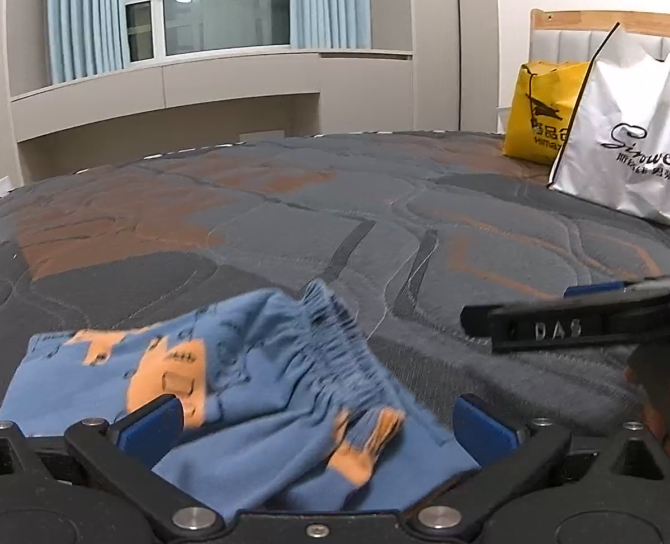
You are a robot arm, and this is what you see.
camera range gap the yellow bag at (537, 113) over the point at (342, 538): 76.1 centimeters
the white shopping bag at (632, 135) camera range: 53.9 centimeters
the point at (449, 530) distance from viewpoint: 5.2 centimeters
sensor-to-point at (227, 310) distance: 22.9 centimeters
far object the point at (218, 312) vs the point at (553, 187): the point at (553, 187)
